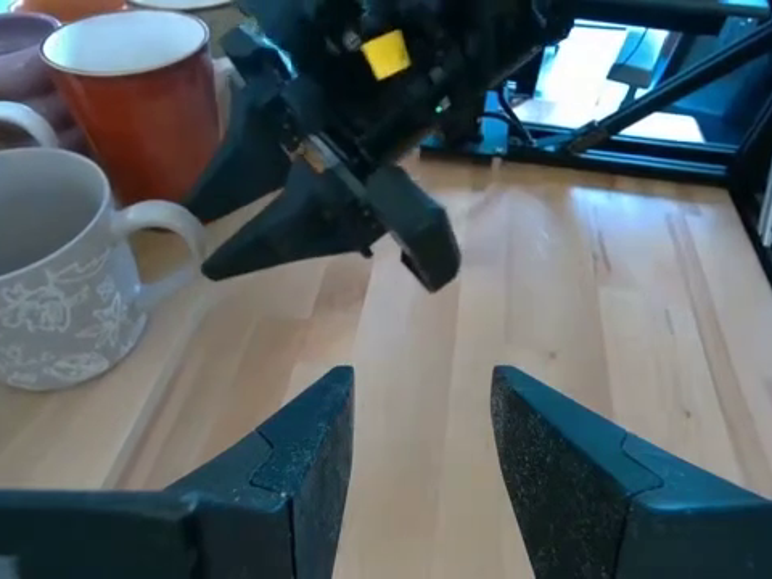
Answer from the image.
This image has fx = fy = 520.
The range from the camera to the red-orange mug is 27.5 cm.
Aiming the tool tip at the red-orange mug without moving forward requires 13.2 cm to the left and 6.5 cm up.
